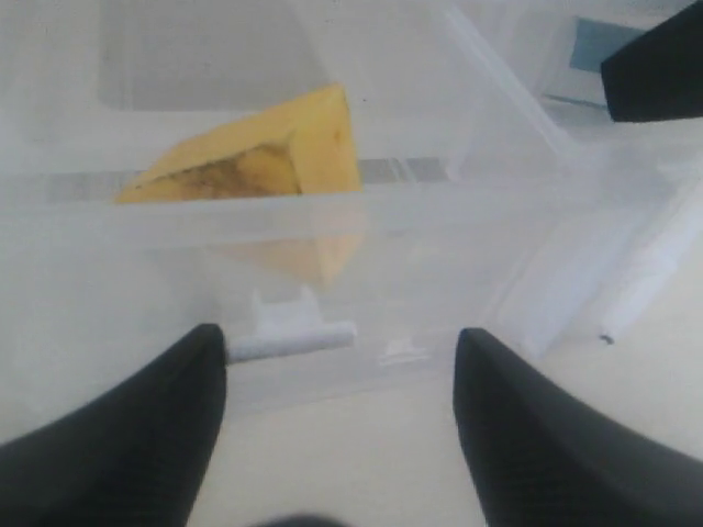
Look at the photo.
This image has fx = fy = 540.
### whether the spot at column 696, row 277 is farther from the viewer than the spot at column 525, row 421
Yes.

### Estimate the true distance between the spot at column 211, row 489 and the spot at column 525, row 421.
21.6 centimeters.

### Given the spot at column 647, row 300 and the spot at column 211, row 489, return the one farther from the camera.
The spot at column 647, row 300.

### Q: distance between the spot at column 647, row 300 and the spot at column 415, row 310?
16.5 centimeters.

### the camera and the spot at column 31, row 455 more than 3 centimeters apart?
Yes.

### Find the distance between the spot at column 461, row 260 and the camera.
26.4 centimeters.

